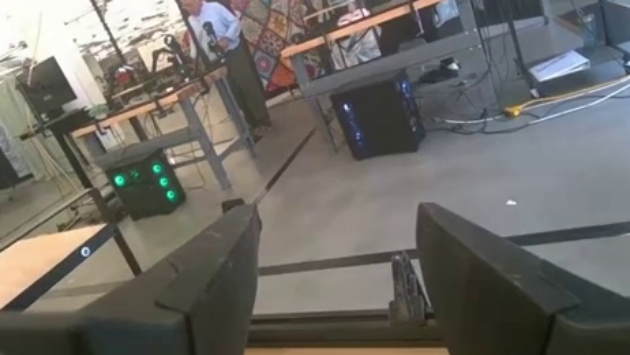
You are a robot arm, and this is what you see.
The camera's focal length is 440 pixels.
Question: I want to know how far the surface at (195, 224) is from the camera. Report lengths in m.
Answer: 3.12

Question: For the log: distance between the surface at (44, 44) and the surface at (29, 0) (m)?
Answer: 0.35

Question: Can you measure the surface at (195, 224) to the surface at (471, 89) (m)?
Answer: 2.13

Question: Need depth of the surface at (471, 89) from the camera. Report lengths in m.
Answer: 3.04

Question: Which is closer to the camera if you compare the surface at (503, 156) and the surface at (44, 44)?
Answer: surface at (503, 156)

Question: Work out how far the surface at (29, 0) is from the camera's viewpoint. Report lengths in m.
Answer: 3.38

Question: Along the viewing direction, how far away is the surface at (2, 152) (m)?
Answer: 3.80

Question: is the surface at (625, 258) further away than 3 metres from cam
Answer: no

